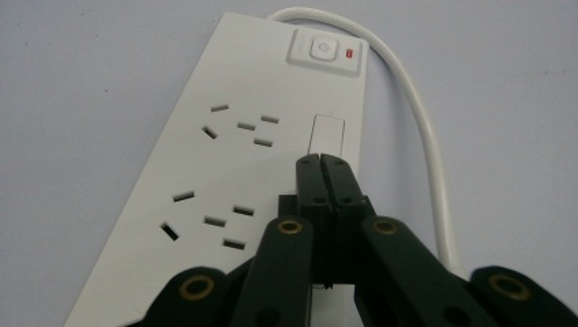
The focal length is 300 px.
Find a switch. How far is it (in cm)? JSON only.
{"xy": [323, 45], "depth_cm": 15.7}
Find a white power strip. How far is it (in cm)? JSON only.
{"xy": [270, 106], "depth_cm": 13.7}
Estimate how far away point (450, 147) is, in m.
0.17
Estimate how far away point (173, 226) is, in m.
0.11
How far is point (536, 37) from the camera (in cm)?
22.3
